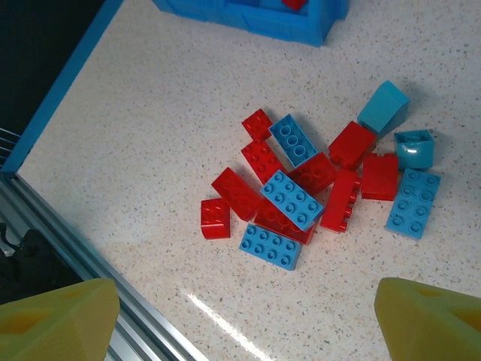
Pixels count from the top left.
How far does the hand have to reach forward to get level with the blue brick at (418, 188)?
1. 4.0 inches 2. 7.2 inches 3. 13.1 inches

2. 7.2 inches

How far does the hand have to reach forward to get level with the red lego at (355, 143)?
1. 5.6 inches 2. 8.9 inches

2. 8.9 inches

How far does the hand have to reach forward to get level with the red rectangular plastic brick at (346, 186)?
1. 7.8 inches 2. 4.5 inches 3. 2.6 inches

1. 7.8 inches

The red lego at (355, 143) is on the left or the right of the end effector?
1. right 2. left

1. right

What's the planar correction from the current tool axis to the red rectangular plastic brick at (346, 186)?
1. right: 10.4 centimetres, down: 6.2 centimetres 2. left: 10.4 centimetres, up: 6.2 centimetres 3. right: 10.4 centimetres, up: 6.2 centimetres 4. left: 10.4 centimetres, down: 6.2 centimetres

1. right: 10.4 centimetres, down: 6.2 centimetres

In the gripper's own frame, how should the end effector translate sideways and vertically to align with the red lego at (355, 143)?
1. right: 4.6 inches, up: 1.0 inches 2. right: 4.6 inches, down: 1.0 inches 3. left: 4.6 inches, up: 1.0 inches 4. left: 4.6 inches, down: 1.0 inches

2. right: 4.6 inches, down: 1.0 inches

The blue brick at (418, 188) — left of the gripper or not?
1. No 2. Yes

1. No

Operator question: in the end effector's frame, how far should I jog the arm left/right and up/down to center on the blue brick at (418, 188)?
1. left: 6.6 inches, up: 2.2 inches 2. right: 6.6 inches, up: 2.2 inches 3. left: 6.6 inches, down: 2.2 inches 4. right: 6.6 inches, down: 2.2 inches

4. right: 6.6 inches, down: 2.2 inches

